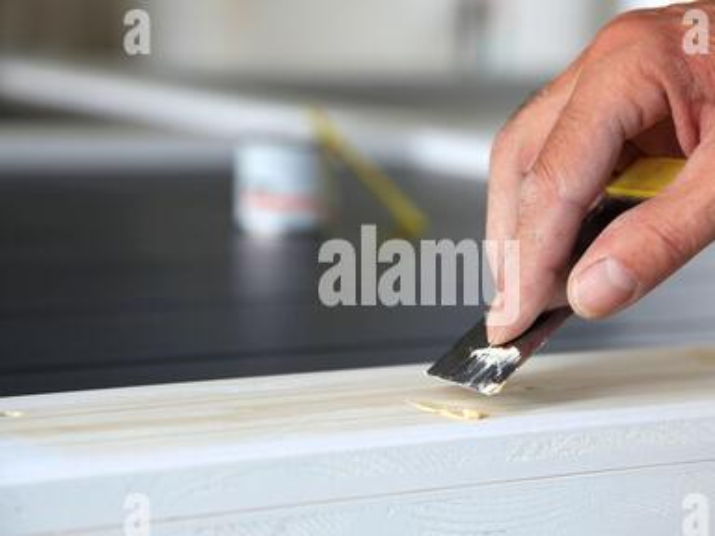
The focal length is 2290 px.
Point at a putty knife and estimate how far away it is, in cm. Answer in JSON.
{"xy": [518, 350], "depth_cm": 78.9}
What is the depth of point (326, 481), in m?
0.709
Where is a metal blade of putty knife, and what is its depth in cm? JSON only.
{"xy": [492, 358], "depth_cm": 79.0}
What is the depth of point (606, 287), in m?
0.746
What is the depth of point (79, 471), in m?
0.682
